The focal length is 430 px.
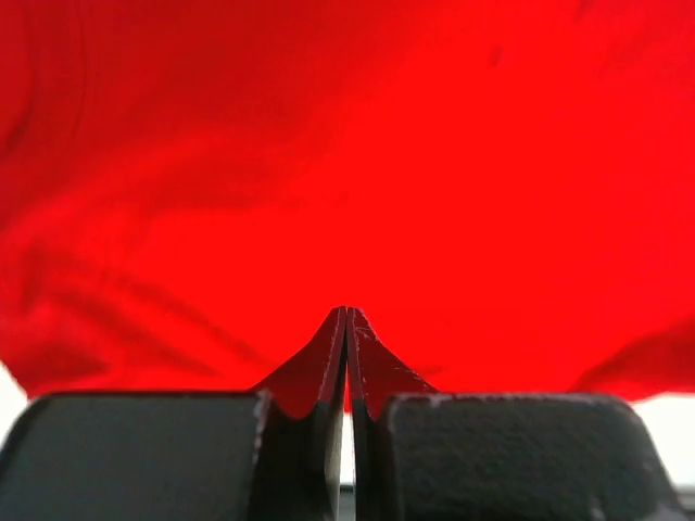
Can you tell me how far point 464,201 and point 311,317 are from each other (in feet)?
0.34

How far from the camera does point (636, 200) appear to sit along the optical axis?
195 millimetres

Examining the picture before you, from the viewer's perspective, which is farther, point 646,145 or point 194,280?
point 194,280

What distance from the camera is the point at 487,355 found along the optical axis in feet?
0.87

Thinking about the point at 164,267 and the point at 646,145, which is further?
the point at 164,267

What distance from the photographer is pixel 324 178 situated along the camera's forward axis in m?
0.18

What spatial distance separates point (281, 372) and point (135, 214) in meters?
0.14

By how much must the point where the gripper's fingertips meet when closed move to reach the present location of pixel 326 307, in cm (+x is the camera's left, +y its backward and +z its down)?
(0.9, -8.2, 0.3)

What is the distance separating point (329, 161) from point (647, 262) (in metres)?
0.18

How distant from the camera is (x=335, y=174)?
18.2cm

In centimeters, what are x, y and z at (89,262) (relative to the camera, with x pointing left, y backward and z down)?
(12.3, -20.3, -0.4)

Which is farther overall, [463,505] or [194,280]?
[194,280]

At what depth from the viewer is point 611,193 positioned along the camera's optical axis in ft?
0.63

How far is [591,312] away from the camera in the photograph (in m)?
0.24

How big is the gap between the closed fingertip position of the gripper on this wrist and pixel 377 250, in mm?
68

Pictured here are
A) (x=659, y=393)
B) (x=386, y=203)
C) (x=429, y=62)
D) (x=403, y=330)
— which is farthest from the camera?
(x=659, y=393)

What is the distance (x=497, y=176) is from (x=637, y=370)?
191 mm

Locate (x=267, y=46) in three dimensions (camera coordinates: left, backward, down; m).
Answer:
(0.027, -0.148, -0.079)

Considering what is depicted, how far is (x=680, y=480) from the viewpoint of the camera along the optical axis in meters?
0.40

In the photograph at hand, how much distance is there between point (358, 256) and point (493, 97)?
93 millimetres

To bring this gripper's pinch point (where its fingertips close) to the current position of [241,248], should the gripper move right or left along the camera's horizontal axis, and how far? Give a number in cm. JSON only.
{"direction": "left", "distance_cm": 4.8}

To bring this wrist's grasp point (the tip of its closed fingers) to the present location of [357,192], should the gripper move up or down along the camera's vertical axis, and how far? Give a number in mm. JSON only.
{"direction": "up", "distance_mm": 52}

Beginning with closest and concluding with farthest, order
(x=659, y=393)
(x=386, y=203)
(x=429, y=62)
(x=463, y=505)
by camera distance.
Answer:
1. (x=463, y=505)
2. (x=429, y=62)
3. (x=386, y=203)
4. (x=659, y=393)

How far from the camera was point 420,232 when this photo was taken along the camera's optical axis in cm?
20.3

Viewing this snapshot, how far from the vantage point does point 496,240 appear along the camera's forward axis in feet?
0.68

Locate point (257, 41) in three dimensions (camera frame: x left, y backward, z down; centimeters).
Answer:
(3.0, -14.7, -8.0)

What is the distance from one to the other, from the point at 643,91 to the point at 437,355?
17.0 centimetres
